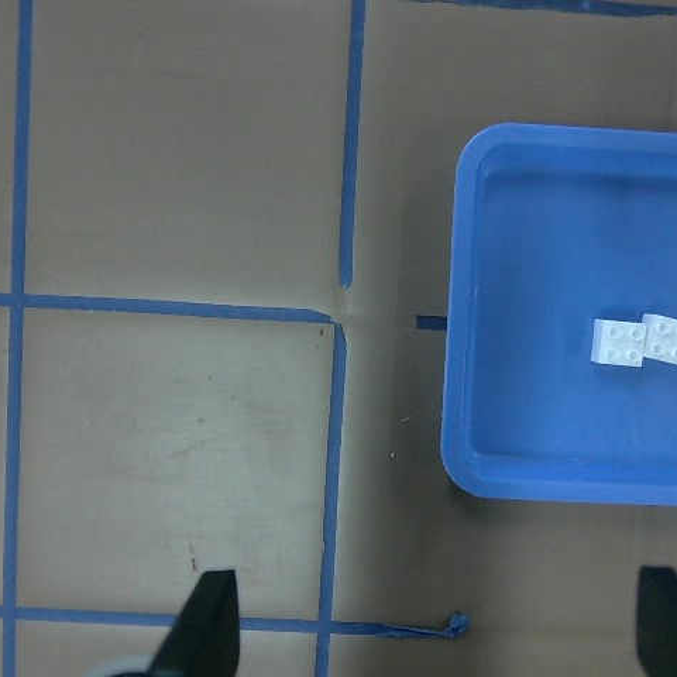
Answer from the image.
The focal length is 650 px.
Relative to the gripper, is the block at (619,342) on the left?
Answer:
Nope.
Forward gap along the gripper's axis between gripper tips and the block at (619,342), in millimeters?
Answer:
About 324 millimeters.
